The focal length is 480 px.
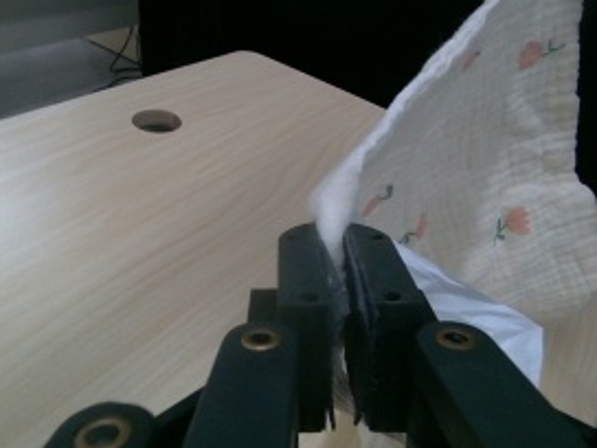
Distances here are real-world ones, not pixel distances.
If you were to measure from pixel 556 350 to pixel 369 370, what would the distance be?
1.062ft

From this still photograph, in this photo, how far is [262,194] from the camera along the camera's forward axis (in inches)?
16.60

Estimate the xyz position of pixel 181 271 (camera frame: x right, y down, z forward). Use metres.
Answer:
(-0.083, 0.033, 0.333)

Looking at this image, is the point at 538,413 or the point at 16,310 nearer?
the point at 538,413

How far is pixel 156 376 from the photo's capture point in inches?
10.55

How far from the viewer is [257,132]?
19.88 inches

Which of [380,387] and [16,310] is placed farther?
[16,310]

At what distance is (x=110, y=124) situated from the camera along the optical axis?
464mm

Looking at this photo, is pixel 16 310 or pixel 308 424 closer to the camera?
pixel 308 424

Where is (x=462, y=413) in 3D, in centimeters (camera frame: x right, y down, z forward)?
(1.9, 2.2, 5.5)

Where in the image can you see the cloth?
[490, 157]

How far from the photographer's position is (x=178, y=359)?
0.915 ft

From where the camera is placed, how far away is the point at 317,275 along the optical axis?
85 mm

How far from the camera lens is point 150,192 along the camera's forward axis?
0.39m

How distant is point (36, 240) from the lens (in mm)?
329
